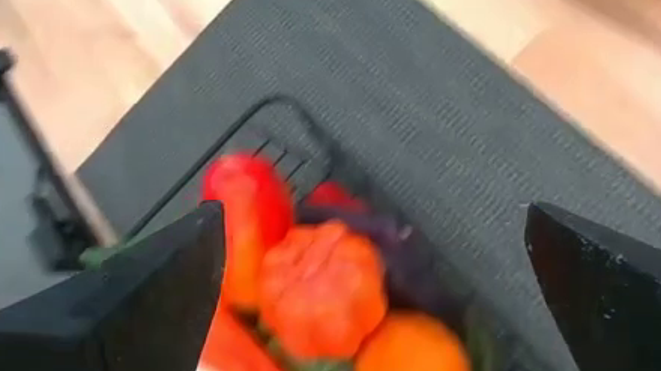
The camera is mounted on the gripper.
### Which is nearer to bumping into the bottom border of the picture: the orange pumpkin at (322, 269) or the red pepper at (245, 185)?
the orange pumpkin

### From the camera's perspective, should a hand pushing the red pepper at (245, 185) sideways away from the gripper start on its right or left side?
right

